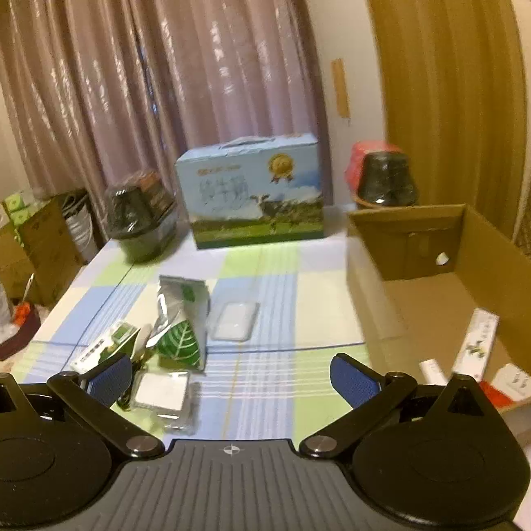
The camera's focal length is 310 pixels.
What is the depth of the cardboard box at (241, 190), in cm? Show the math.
True size ≈ 26.7 cm
Edge pixels: (183, 196), (320, 184)
Size in the image = √((320 − 183)² + (196 − 184)²) = 138 px
Distance from the camera = focal length × true size ÷ size in the image = 310 × 26.7 ÷ 138 = 60.0 cm
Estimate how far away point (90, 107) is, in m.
1.325
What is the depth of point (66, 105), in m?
1.310
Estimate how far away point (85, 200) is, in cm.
152.7
